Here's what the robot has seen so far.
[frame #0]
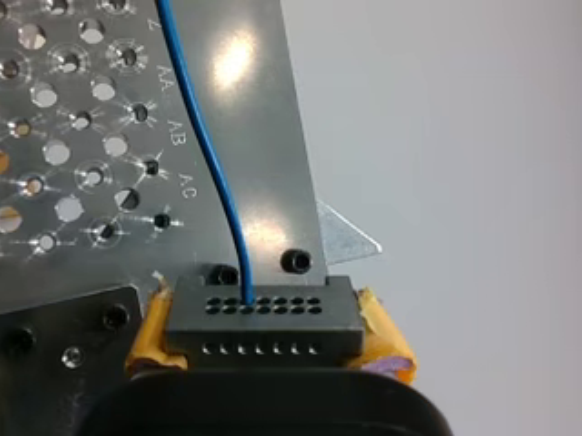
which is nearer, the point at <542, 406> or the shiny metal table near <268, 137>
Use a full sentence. Checking the point at <542, 406> against the shiny metal table near <268, 137>, the one with less depth is the shiny metal table near <268, 137>.
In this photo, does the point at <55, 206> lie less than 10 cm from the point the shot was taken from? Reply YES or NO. NO
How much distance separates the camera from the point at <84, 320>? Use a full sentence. Looking through the camera, the point at <84, 320> is about 18.3 cm away.
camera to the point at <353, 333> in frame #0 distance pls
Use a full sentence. The z-distance from the camera to the point at <353, 333> in frame #0 is 11.2 cm.
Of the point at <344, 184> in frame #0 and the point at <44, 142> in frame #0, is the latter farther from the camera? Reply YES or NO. NO
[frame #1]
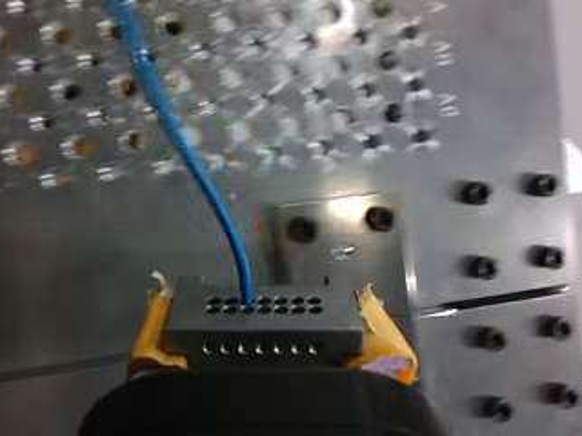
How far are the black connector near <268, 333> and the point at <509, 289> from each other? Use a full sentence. The black connector near <268, 333> and the point at <509, 289> sit about 15.3 cm from each other.
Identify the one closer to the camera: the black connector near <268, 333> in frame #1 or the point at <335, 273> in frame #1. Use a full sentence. Comparing how far the black connector near <268, 333> in frame #1 and the point at <335, 273> in frame #1 are from the camera, the nearer is the black connector near <268, 333> in frame #1.
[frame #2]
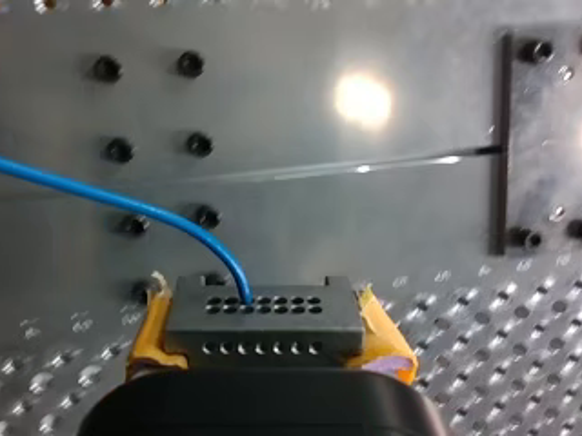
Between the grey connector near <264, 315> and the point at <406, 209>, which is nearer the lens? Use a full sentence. Between the point at <406, 209> and the grey connector near <264, 315>, the one that comes first in depth is the grey connector near <264, 315>.
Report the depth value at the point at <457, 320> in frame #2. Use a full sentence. The distance from the camera to the point at <457, 320> in frame #2 comes out to 26.2 cm.
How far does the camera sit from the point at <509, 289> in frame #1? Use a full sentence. From the lens, the point at <509, 289> in frame #1 is about 23.2 cm away.
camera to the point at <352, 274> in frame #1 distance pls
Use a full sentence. Seen from the camera, the point at <352, 274> in frame #1 lies at a depth of 21.3 cm.
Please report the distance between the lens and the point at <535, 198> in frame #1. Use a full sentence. The depth at the point at <535, 198> in frame #1 is 23.2 cm.
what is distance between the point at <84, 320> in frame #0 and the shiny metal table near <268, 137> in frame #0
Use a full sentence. Measured in 3D, the distance from the point at <84, 320> in frame #0 to the shiny metal table near <268, 137> in frame #0 is 9.6 cm.
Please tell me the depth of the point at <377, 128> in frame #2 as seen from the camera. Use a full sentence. The range from the camera to the point at <377, 128> in frame #2 is 23.0 cm.
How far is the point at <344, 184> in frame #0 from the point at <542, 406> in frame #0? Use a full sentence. In the real scene, the point at <344, 184> in frame #0 and the point at <542, 406> in frame #0 are separated by 16.6 cm, point to point.
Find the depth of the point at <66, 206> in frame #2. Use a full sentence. Measured from the camera, the point at <66, 206> in frame #2 is 20.9 cm away.
